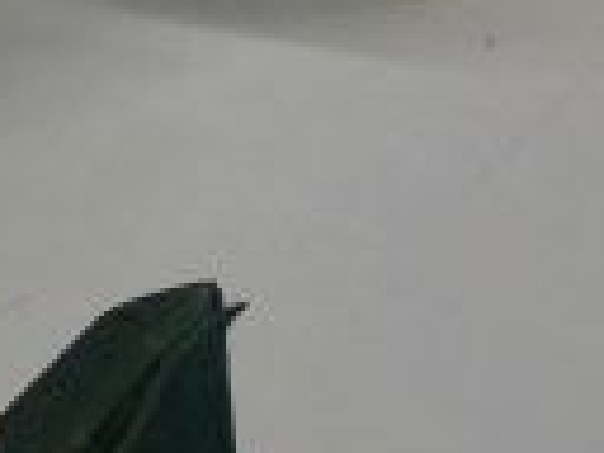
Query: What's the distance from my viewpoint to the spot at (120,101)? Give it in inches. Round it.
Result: 14in
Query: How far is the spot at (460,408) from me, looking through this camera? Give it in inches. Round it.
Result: 8in
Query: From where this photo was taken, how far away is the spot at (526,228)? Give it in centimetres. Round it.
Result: 24cm
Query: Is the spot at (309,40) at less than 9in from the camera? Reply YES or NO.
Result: NO
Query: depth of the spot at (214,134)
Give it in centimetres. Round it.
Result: 32cm
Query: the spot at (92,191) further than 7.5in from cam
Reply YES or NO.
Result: YES
